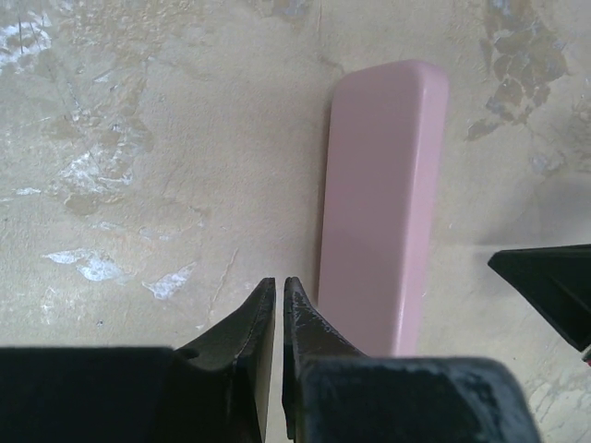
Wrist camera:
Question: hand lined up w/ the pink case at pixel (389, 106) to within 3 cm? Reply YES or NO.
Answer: NO

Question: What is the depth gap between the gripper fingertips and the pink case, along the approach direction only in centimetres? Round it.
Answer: 7

